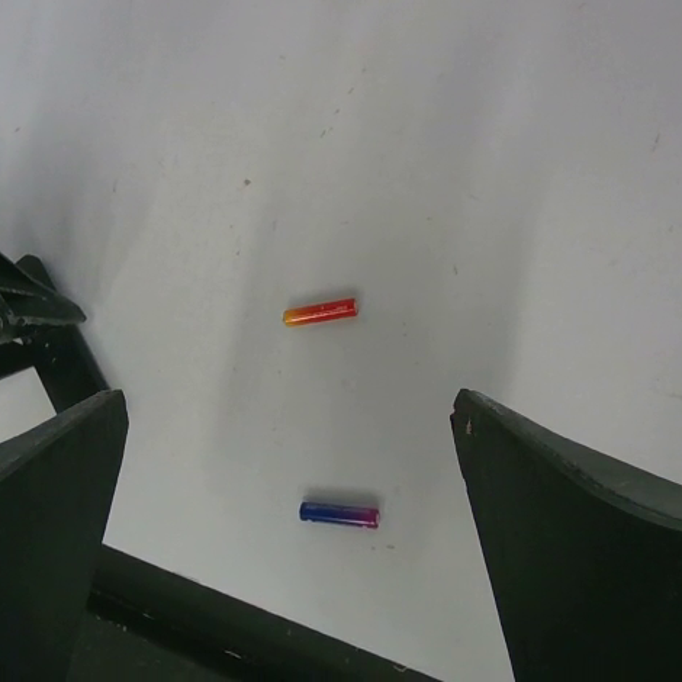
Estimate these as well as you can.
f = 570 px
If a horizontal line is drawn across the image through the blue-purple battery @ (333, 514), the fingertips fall above it.
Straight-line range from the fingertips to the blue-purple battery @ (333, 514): 0.179 m.
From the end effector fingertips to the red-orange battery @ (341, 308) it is 0.178 m.
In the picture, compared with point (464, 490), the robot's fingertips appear higher.
